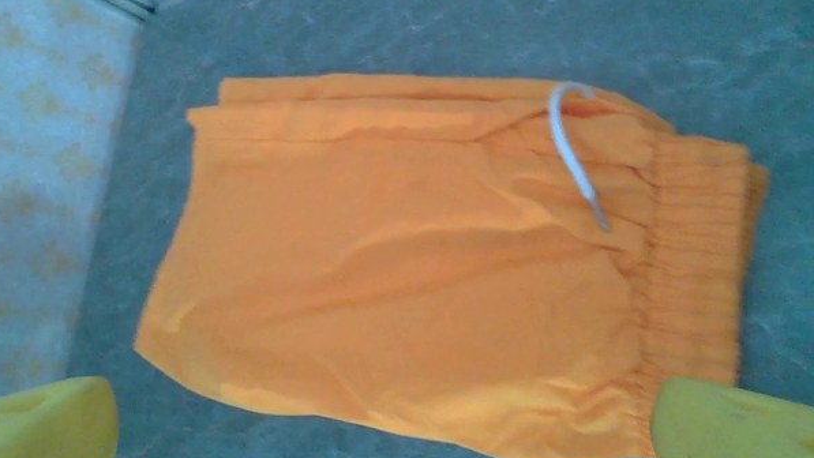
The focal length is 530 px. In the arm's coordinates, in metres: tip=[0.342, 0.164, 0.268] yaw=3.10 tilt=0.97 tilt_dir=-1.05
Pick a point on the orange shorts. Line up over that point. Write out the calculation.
Orange shorts: pixel (392, 261)
Spot straight below the gripper: (674, 387)
Gap right in the image ≈ -0.160 m
Gap up in the image ≈ 0.083 m
Image right, in the arm's axes = (cos(yaw), sin(yaw)) = (cos(3.10), sin(3.10)) = (-0.999, 0.042)
Image up, in the arm's axes = (-sin(yaw), cos(yaw)) = (-0.042, -0.999)
Move = gap right × image right + gap up × image up = -0.160 × (-0.999, 0.042) + 0.083 × (-0.042, -0.999) = (0.156, -0.090) m
Goal = tip + move = (0.342, 0.164) + (0.156, -0.090) = (0.498, 0.074) m
Length of the move = √(0.156² + (-0.090)²) = 0.180 m
Already lined up (within 0.02 m)? 0.180 ≥ 0.02, so no
